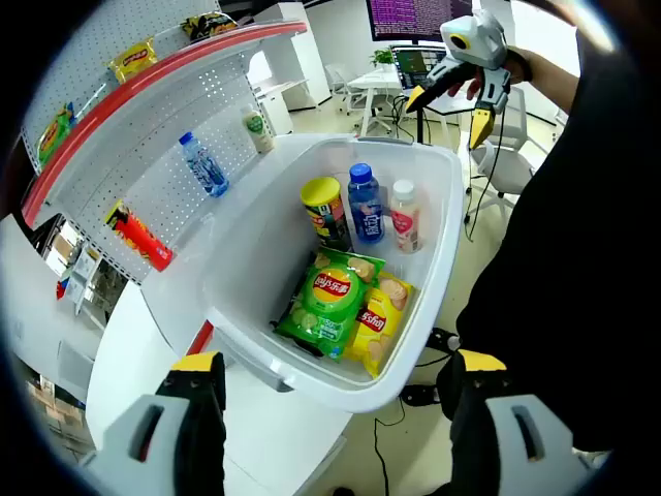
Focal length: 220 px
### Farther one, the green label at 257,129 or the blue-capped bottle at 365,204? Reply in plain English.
Between the green label at 257,129 and the blue-capped bottle at 365,204, the more distant from the lens is the green label.

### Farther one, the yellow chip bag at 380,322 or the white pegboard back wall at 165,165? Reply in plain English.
Between the yellow chip bag at 380,322 and the white pegboard back wall at 165,165, the more distant from the lens is the white pegboard back wall.

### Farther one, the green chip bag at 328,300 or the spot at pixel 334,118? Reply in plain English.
Between the green chip bag at 328,300 and the spot at pixel 334,118, the more distant from the lens is the spot at pixel 334,118.

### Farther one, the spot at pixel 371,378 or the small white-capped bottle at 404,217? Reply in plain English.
Between the spot at pixel 371,378 and the small white-capped bottle at 404,217, the more distant from the lens is the small white-capped bottle at 404,217.

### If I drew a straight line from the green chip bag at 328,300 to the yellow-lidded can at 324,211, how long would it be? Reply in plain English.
From the green chip bag at 328,300 to the yellow-lidded can at 324,211 it is 14.8 cm.

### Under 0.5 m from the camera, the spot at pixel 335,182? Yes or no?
Yes

